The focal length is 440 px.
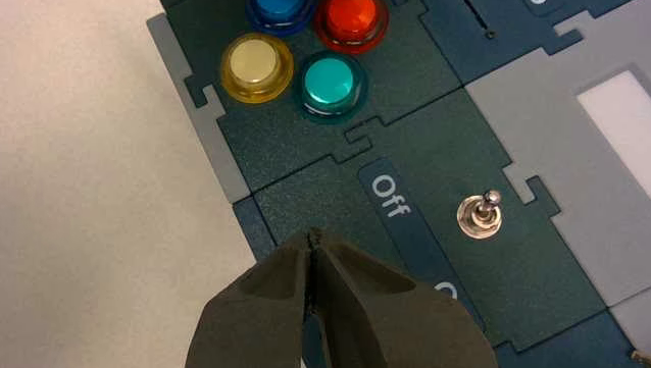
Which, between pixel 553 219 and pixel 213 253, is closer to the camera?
pixel 553 219

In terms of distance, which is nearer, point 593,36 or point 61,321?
point 593,36

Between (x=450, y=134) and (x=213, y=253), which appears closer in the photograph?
(x=450, y=134)

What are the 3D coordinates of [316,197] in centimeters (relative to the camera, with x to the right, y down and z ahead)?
(-0.4, 0.5, 17.8)

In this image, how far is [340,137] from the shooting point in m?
0.182

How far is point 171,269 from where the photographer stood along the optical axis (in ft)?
0.850

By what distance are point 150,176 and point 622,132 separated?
247 mm

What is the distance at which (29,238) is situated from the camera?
0.869 ft

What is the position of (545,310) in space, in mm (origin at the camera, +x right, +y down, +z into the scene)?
(80, 46, 169)

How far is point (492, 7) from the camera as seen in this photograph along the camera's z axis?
0.625 ft

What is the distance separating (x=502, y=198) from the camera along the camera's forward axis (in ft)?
0.579

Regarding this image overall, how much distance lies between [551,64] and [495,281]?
92mm

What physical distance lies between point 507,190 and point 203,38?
14.5cm

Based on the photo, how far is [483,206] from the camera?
0.165 meters

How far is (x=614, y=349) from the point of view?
0.166 meters

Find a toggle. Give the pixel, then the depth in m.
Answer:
[480, 214], 0.171 m

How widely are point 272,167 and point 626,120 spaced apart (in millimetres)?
141

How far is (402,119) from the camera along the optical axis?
0.183 metres
